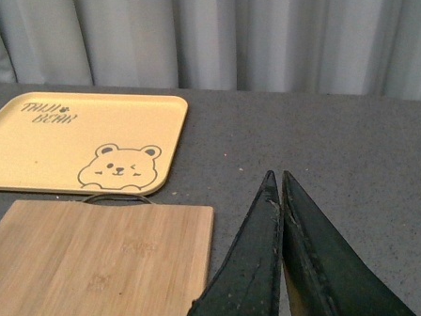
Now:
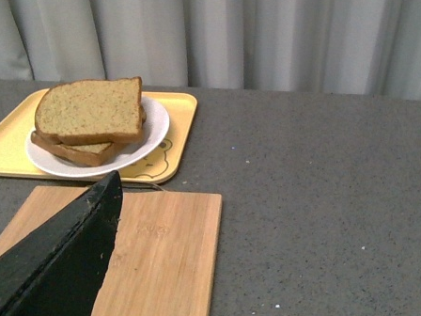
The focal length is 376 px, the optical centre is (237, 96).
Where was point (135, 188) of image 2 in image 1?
[122, 200]
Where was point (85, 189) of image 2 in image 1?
[67, 203]
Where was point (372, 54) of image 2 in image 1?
[370, 53]
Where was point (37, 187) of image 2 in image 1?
[16, 201]
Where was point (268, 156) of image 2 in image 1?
[262, 163]
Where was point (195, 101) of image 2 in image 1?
[186, 103]
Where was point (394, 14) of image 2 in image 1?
[392, 11]
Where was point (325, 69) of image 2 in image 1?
[321, 68]
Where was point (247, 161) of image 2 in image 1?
[240, 169]
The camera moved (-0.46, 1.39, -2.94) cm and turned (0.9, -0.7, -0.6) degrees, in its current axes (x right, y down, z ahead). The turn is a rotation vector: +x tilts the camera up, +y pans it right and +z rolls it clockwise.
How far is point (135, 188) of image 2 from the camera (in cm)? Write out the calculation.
Same point in image 1: (122, 200)
Lens distortion: small
Without the rotation = (122, 200) rotated by (-0.9, 0.7, 0.6) degrees = (125, 205)
Disparity in y = 205 − 188 = 17 px
Pixels from centre = 205 − 96 = 109 px
Depth = (focal length × move down − pixels from centre × move ahead) ÷ disparity = (376 × 1.39 − 109 × (-2.94)) ÷ 17 = (522.64 − (-320.46)) ÷ 17 = 843.1 ÷ 17 = 49.6 cm
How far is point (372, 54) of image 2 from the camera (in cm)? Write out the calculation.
Same point in image 1: (370, 53)
Lens distortion: small
Without the rotation = (370, 53) rotated by (-0.9, 0.7, 0.6) degrees = (375, 60)
Disparity in y = 60 − 54 = 6 px, too small to triangulate
Depth by eye ≈ 67.8 cm
